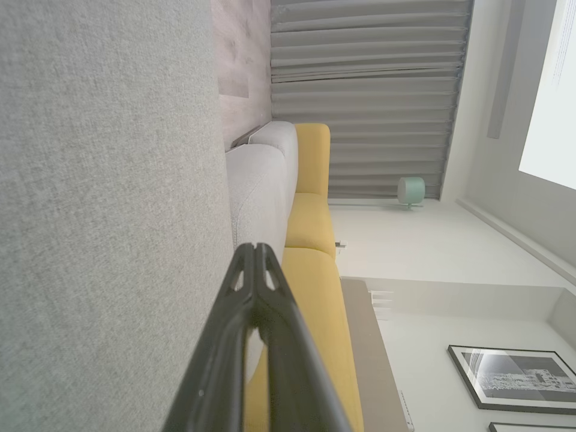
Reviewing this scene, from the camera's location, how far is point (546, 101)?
8.627 ft

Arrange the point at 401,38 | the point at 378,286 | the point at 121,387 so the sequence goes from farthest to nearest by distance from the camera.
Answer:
the point at 401,38, the point at 378,286, the point at 121,387

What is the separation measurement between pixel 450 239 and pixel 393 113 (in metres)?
1.577

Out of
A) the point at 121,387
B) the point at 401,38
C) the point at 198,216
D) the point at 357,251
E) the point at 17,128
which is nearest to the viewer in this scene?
the point at 17,128

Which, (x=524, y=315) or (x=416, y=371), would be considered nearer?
(x=416, y=371)

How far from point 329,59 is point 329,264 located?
257.0 cm

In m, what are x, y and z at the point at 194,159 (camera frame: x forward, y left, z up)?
(0.259, 0.084, 0.051)

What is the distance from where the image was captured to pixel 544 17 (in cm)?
261.8

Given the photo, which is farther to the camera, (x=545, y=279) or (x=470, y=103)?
(x=470, y=103)

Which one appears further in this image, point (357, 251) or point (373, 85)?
point (373, 85)

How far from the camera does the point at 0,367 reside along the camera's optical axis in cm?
9.0

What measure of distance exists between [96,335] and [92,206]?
0.066 meters

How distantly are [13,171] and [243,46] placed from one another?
225.8cm

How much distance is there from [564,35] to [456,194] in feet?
5.733

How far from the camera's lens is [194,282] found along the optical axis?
25.4 centimetres

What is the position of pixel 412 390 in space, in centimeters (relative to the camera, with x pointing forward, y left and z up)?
(151.9, -63.5, -89.2)

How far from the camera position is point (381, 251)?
250.1cm

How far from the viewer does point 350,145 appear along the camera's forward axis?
3.643 meters

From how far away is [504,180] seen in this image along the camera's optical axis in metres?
3.078

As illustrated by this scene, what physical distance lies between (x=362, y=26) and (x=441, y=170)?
1.851 m

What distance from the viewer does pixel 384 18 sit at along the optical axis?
3.172m

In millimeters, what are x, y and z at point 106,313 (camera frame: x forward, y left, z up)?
(142, 96, -52)

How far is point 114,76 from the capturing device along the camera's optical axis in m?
0.149
